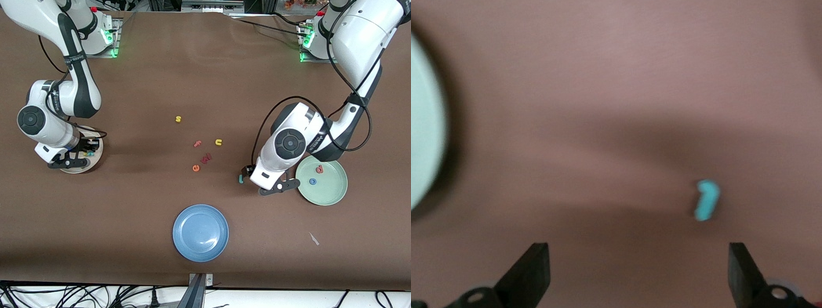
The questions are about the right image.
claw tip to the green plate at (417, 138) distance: 193 mm
